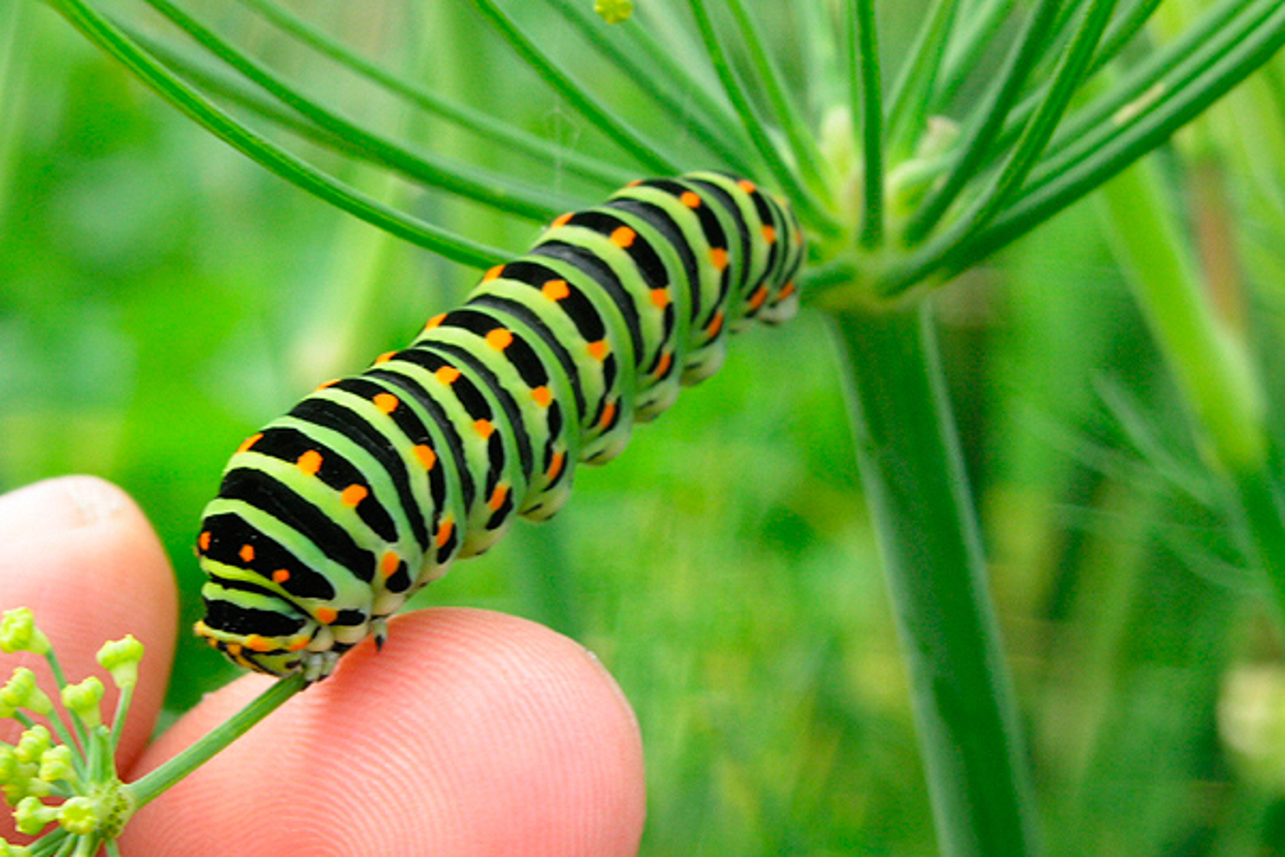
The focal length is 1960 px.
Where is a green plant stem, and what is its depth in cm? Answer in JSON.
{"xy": [213, 742], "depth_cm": 10.1}
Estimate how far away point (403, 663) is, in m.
0.124
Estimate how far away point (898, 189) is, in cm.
13.0
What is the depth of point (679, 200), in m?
0.135
